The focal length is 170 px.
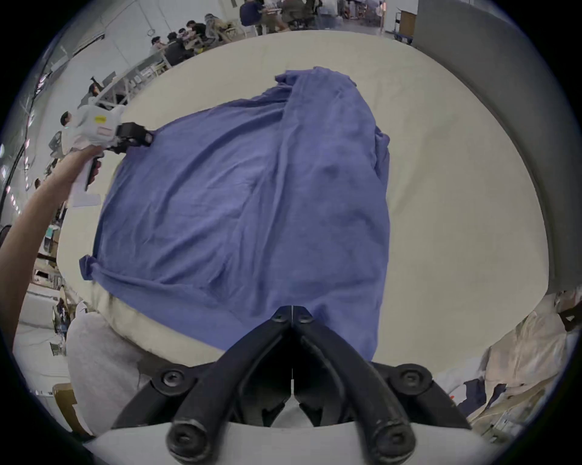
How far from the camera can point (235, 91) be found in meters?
0.278

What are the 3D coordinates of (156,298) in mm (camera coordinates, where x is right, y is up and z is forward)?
(-169, -83, 163)

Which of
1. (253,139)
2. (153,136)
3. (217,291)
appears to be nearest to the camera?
(217,291)

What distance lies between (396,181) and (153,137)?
489mm

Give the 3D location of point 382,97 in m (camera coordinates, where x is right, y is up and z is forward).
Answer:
(0.170, 0.252, 0.225)

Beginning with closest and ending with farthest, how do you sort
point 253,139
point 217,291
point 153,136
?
point 217,291
point 253,139
point 153,136

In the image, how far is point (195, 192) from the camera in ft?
0.643

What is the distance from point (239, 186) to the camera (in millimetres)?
192

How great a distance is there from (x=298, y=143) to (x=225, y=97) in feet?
0.801

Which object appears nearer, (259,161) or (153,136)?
(259,161)

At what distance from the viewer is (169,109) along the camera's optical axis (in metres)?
0.318

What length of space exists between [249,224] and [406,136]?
0.832 feet

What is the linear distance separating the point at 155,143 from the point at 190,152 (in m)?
0.160

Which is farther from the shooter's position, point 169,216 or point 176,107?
point 176,107

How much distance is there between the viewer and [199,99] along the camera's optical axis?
29.6 centimetres

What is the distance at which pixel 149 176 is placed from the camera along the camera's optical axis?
22.8 centimetres

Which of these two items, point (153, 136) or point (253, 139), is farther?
point (153, 136)

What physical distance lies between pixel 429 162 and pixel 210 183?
29.8cm

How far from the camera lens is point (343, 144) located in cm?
18.2

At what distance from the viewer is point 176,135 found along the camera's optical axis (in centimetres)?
25.4

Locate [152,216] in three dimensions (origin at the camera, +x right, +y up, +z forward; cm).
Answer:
(-19.9, 2.4, 19.5)

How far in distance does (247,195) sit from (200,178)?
3.15 inches

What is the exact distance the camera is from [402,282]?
16.0 centimetres
